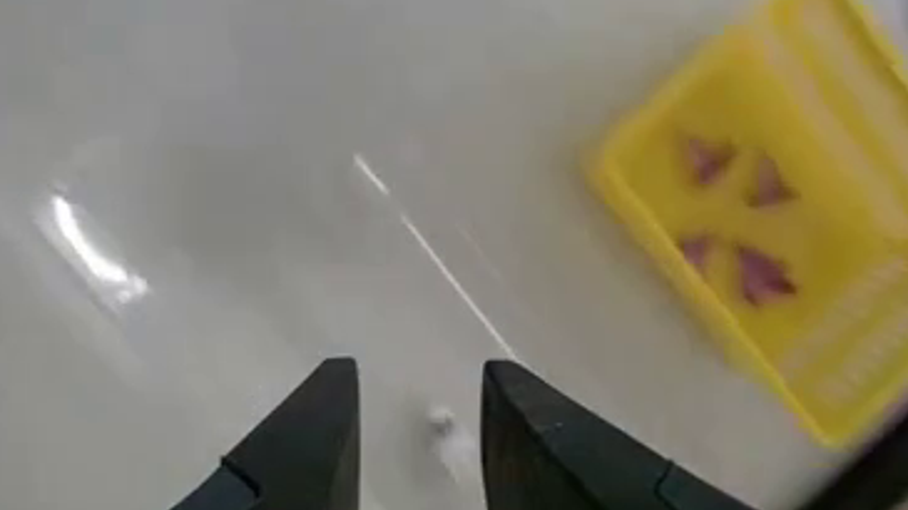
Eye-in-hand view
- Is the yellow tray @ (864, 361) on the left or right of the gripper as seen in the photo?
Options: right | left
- right
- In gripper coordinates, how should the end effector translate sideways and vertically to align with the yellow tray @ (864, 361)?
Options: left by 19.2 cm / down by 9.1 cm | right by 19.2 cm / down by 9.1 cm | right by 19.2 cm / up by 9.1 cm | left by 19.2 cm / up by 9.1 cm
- right by 19.2 cm / down by 9.1 cm
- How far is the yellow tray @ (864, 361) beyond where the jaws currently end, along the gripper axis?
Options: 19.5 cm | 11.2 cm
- 19.5 cm
